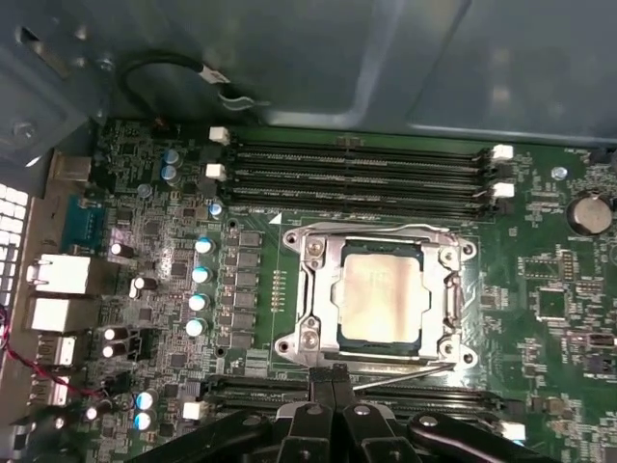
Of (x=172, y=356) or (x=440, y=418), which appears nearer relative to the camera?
(x=440, y=418)

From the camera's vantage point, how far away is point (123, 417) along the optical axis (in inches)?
7.39

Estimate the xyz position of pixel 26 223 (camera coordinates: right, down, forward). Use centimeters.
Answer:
(-12.4, -0.5, 16.7)

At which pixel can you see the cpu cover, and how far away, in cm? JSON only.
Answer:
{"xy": [445, 289], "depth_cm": 19.4}

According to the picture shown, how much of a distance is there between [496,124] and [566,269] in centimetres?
8.6

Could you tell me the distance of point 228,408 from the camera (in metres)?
0.18

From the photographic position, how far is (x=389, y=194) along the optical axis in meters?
0.21

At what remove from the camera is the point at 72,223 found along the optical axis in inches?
7.60

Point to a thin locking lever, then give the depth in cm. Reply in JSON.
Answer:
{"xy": [393, 379], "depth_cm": 19.0}

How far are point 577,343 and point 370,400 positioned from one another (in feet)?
0.37

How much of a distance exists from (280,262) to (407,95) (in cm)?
10.3

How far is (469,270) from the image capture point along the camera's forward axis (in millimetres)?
202

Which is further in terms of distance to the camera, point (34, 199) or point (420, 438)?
point (34, 199)

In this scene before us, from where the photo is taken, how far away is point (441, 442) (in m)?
0.10

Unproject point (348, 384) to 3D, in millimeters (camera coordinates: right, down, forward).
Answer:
(15, 54, 137)

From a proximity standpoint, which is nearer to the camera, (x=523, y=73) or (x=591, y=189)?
(x=523, y=73)

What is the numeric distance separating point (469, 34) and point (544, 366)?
16.4 centimetres

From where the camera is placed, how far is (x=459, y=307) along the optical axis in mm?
193

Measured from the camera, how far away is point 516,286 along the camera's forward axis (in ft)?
0.66
